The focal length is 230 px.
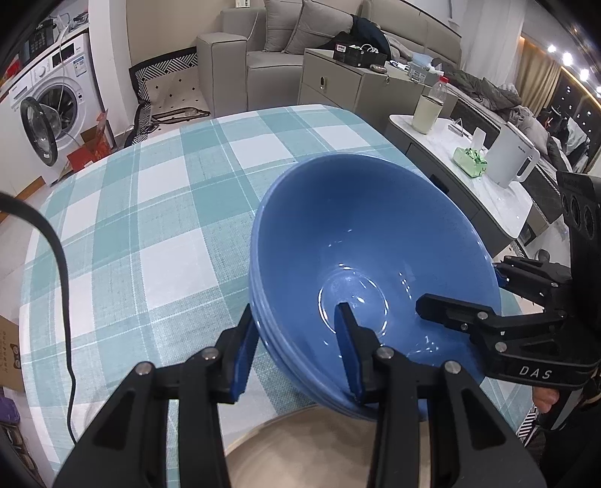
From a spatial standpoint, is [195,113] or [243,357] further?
[195,113]

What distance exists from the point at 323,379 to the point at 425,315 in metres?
0.105

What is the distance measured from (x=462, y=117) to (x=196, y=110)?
1.838 metres

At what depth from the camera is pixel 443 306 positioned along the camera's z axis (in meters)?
0.127

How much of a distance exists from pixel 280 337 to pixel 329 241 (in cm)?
11.7

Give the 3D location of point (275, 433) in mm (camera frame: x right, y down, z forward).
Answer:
(-15, 124, 118)

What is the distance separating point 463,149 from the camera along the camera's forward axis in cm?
53.2

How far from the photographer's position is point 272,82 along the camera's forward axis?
3.349 feet

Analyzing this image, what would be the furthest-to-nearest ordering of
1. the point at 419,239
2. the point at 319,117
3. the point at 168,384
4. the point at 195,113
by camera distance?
the point at 195,113 → the point at 319,117 → the point at 419,239 → the point at 168,384

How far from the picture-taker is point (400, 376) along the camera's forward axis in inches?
2.47

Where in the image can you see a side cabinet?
[499, 195]

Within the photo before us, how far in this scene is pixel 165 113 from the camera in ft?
4.036

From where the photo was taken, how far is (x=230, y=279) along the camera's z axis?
0.210m

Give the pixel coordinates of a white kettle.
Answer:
(514, 157)

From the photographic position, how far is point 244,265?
22.0 centimetres

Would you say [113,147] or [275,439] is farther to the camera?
[113,147]

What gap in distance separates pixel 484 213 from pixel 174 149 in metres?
0.760

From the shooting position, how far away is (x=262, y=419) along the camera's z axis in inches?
5.78

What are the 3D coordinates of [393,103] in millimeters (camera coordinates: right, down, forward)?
(378, -583, 729)
